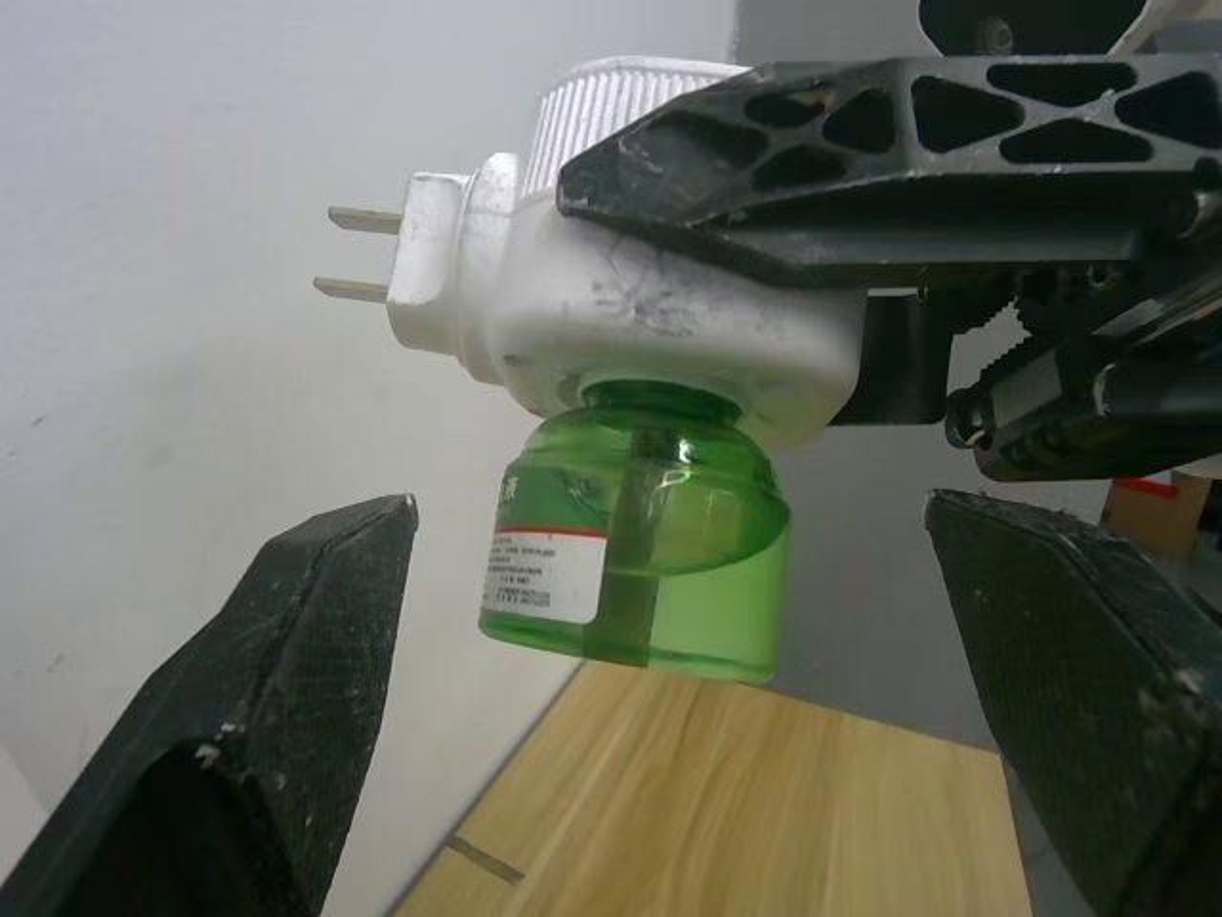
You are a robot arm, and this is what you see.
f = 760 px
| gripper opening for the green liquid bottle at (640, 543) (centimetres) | 4.0 |
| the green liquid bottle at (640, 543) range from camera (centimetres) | 9.3 |
